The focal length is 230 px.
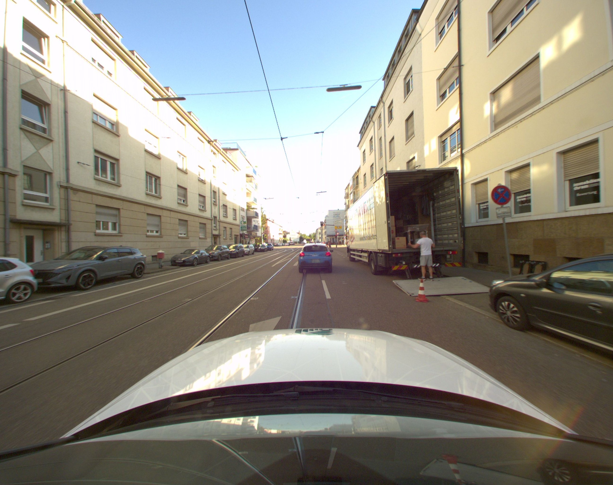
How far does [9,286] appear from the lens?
21.9ft

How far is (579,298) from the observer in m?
3.00

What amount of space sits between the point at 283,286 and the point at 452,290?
5371mm

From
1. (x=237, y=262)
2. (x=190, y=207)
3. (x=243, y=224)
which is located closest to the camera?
(x=237, y=262)

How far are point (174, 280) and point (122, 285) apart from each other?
210 cm

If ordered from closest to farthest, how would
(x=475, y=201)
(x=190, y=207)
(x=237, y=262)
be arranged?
(x=475, y=201)
(x=237, y=262)
(x=190, y=207)

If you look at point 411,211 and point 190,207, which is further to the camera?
point 190,207

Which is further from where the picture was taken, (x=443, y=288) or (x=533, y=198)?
(x=533, y=198)

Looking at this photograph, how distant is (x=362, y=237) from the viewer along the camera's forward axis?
41.2 feet

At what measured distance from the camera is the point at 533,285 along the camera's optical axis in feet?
11.7

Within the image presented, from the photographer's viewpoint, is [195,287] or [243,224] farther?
[243,224]

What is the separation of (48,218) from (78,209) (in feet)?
5.04

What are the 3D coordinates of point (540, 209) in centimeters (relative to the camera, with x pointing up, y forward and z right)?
(101, 738, 739)

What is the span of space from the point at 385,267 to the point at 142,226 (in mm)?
17517

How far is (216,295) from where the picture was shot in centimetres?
694

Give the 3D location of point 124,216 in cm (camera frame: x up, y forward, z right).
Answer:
(167, 1552, -1258)

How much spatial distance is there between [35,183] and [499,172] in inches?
858

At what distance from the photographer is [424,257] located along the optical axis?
784 centimetres

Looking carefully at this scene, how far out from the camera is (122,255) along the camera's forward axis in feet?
35.1

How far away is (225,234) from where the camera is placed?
3421 centimetres

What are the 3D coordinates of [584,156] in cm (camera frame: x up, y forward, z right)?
(230, 631, 754)

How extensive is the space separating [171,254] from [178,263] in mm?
4646

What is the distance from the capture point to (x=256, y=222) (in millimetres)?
52350
